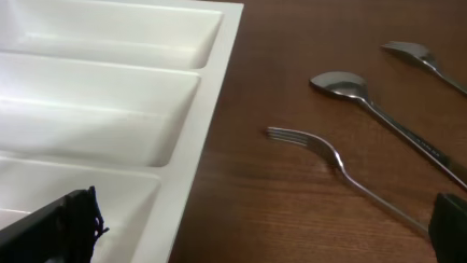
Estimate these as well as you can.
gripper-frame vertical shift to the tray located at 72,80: down: 5.7 cm
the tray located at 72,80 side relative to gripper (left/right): left
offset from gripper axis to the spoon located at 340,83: right: 7.8 cm and down: 7.9 cm
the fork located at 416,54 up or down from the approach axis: down
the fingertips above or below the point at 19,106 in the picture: below
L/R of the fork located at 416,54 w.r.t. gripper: right
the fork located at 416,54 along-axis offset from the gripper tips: 30.4 cm
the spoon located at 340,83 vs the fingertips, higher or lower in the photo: higher
